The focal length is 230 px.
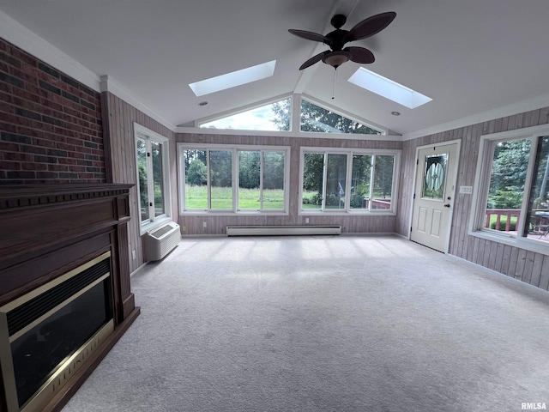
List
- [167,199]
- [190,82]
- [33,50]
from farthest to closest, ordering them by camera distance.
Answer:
1. [167,199]
2. [190,82]
3. [33,50]

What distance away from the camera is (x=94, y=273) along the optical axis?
1787 mm

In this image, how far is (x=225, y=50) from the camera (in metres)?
2.65

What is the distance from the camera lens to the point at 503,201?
3.49 m

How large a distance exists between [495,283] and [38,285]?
4695 millimetres

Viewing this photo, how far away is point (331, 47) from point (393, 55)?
1107 millimetres

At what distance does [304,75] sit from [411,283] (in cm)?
376

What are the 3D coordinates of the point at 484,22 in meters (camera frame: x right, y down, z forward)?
(1.96, -1.71, 2.16)

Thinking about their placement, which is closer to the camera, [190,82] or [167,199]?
[190,82]

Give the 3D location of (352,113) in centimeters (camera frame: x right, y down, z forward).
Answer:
(178, -211, 528)

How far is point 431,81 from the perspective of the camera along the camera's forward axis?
3254 mm

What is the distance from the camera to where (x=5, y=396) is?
109cm

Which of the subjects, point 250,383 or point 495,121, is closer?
point 250,383

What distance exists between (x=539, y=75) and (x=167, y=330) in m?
4.73

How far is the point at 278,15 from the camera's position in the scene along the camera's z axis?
2.30m

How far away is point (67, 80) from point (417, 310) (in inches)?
162

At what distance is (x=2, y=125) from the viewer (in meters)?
1.57

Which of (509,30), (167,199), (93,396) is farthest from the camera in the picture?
(167,199)

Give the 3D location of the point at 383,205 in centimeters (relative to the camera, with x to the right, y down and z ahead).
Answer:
(268, -1, 570)

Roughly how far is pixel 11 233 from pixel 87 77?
2033 millimetres

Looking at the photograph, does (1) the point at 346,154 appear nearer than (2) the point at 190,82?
No

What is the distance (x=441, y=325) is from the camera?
2180 mm

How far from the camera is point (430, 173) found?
4.71 meters
